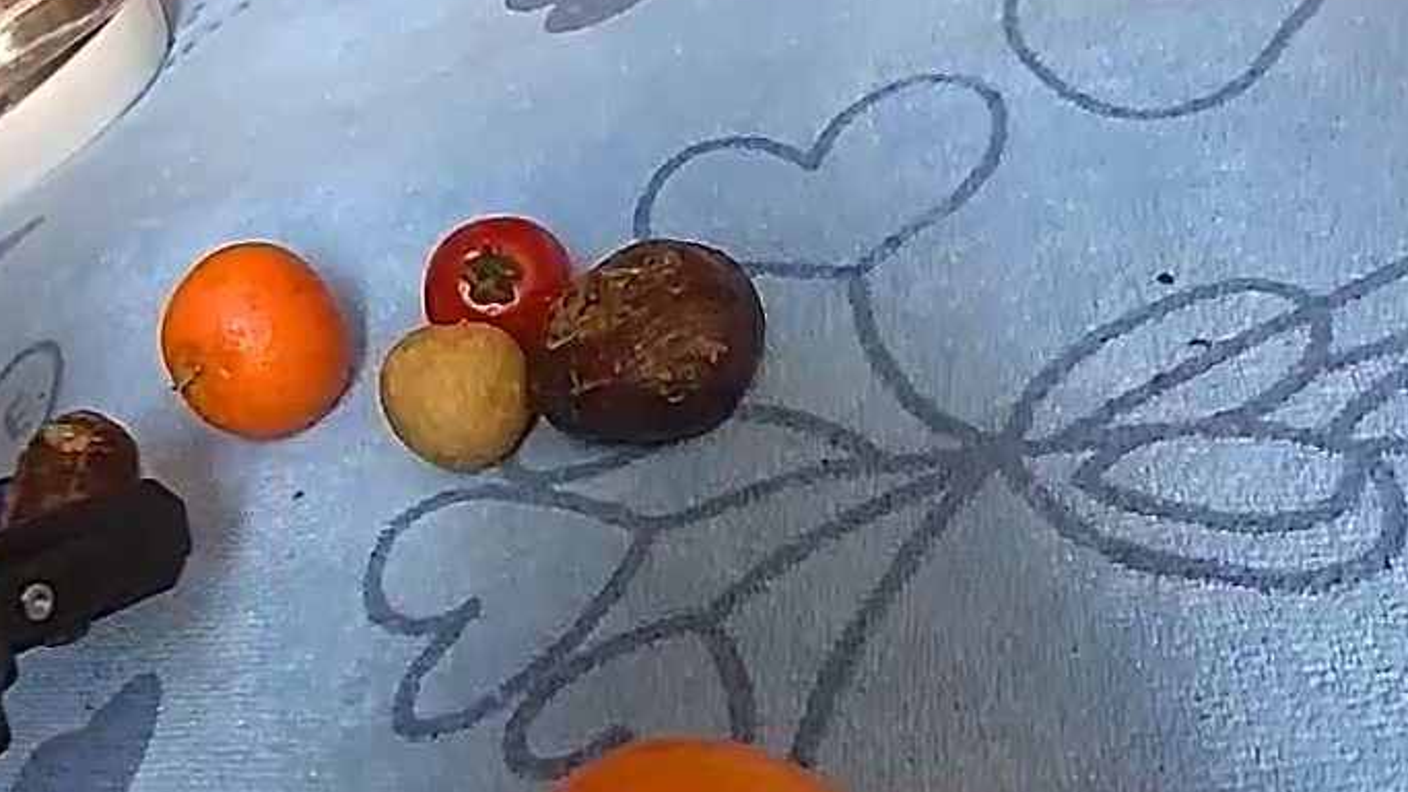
1. The yellow-green fruit at (452, 390) never gets reached by a sideways scan starting at the image centre if the scan goes which way, right or left?
right
2. Want the yellow-green fruit at (452, 390) farther from the image centre? Push it from which side, right or left?
right
3. After mirroring the image top-to-bottom, which would appear higher, the yellow-green fruit at (452, 390) or the red tomato-like fruit at (499, 269)?
the yellow-green fruit
